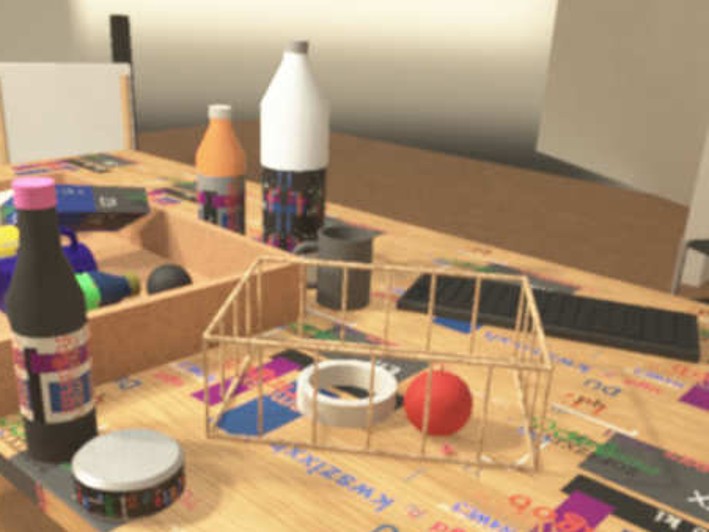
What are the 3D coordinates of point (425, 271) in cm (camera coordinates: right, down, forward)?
(7.6, 0.6, 84.9)

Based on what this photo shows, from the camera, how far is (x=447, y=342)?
91.7 centimetres

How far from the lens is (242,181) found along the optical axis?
111.5 centimetres

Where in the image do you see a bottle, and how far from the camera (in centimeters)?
(222, 175), 109.0 centimeters

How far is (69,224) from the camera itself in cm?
106.3

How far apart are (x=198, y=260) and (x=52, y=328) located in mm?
481

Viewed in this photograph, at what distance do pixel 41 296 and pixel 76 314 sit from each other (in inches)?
1.21

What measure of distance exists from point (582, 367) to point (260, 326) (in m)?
0.362

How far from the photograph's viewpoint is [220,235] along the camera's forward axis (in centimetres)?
103.2

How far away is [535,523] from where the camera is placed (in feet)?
1.967

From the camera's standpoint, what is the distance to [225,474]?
2.098 feet

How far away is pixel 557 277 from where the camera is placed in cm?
115.5

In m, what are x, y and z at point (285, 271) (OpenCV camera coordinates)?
(-0.081, 0.007, 0.920)

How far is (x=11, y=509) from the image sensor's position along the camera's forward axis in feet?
5.583
